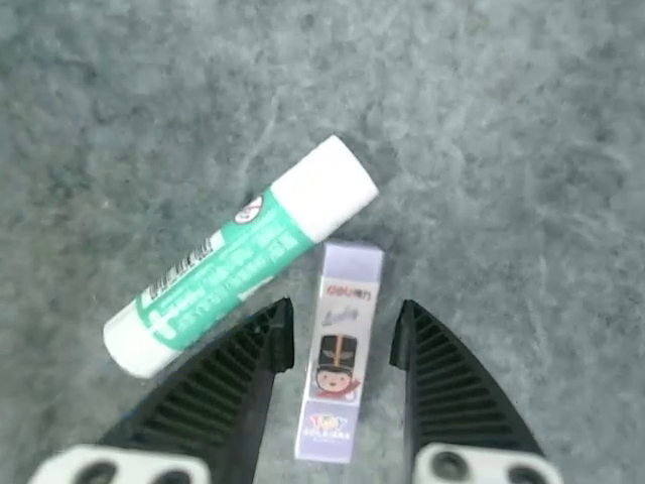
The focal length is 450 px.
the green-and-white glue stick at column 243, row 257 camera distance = 11.5 centimetres
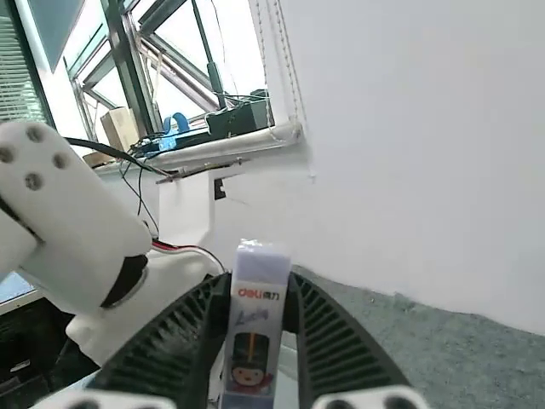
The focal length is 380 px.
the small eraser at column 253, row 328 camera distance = 11.9 centimetres
